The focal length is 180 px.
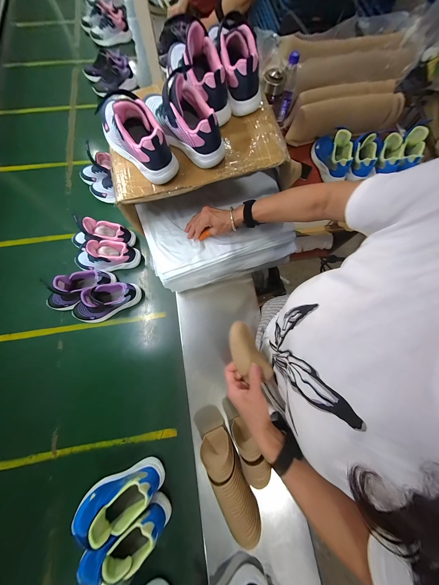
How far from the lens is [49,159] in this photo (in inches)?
39.03

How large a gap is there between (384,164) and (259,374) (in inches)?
33.75

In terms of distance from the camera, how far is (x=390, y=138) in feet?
2.185

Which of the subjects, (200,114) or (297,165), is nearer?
(200,114)

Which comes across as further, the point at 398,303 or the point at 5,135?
the point at 5,135

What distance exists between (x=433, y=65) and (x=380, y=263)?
1740mm

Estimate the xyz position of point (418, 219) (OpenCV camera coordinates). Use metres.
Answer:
(0.184, -0.067, 0.171)

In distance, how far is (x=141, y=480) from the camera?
17.12 inches

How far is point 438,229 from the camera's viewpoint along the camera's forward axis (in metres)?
0.154

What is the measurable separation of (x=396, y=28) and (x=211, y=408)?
161.4 cm

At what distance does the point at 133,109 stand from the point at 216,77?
6.35 inches

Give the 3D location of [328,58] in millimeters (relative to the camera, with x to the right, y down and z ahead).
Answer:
(399, -861, 678)

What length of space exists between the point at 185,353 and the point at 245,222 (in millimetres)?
414

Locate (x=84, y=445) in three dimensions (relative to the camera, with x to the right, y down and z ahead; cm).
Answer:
(-38.2, 43.1, 52.1)

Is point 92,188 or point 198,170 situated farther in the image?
point 92,188

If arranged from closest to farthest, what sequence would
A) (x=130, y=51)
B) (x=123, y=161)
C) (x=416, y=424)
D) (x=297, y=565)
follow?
(x=416, y=424)
(x=123, y=161)
(x=297, y=565)
(x=130, y=51)

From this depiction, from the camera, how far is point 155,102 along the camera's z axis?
375 mm

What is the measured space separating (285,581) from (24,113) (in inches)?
77.95

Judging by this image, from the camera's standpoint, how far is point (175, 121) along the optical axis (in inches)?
13.17

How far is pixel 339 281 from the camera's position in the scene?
0.211m

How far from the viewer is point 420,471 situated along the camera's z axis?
13.1 cm

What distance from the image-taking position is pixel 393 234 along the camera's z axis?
18.7cm

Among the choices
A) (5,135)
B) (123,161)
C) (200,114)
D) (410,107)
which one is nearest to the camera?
(200,114)
